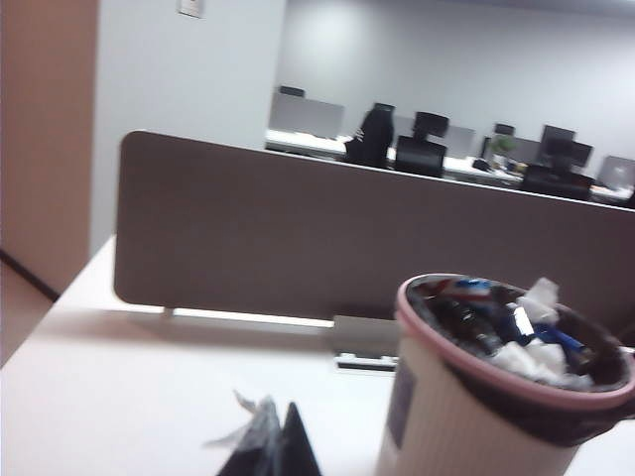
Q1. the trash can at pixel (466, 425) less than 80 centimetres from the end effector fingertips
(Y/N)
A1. Y.

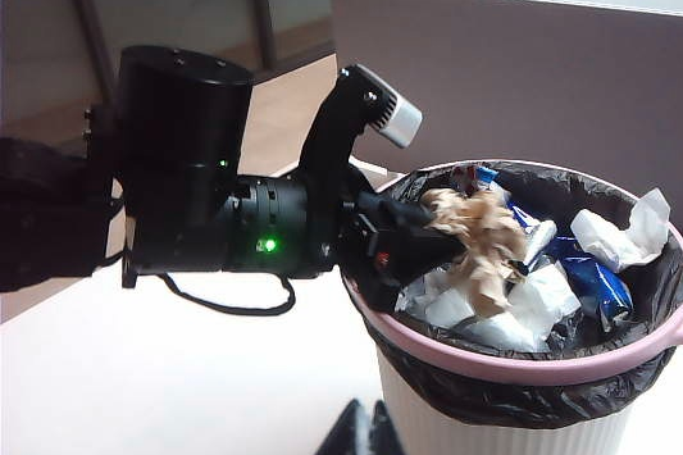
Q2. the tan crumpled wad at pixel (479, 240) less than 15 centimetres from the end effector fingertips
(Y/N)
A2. N.

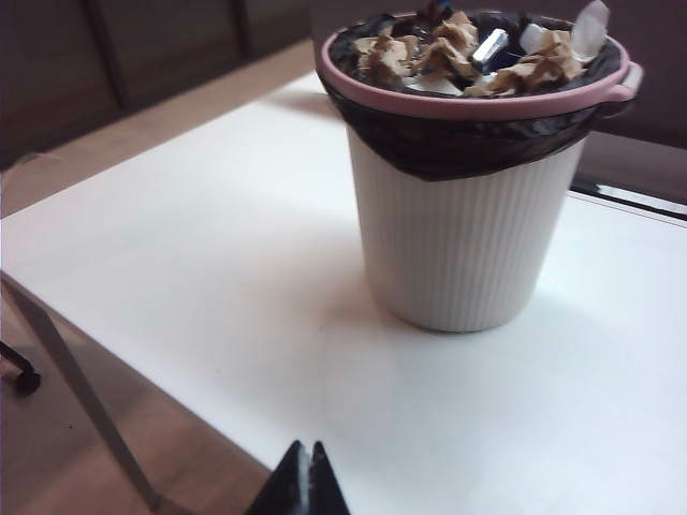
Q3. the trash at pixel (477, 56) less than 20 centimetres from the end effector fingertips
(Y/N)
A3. N.

